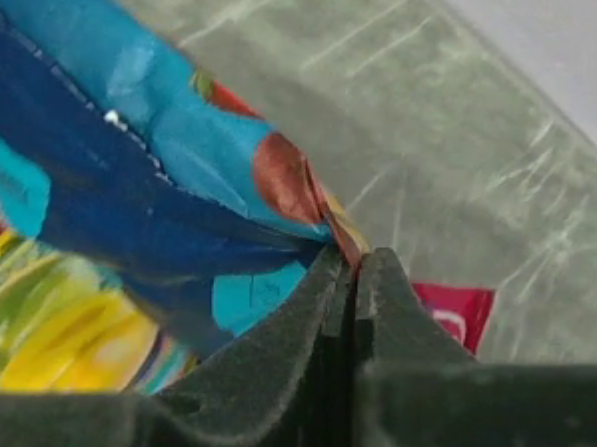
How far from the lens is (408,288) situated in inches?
4.65

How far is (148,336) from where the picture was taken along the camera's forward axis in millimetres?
259

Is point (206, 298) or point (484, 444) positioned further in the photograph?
point (206, 298)

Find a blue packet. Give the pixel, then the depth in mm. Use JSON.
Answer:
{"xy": [78, 152], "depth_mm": 153}

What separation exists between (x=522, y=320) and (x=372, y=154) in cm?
12.5

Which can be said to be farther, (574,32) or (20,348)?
(574,32)

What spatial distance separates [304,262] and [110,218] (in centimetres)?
4.2

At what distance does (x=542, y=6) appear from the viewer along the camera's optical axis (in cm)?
41.2

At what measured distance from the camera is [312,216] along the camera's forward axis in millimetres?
136

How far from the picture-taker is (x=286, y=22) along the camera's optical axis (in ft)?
1.321

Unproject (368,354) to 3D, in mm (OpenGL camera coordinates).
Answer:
(8, -15, -91)

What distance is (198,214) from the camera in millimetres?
144

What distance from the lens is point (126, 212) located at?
0.154m

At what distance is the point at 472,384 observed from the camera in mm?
35

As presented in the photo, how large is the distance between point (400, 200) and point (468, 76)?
91 mm

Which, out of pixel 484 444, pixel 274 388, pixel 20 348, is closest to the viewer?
pixel 484 444

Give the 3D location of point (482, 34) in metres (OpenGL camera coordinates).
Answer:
(0.109, 0.112, -0.452)

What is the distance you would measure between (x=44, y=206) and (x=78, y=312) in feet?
0.300
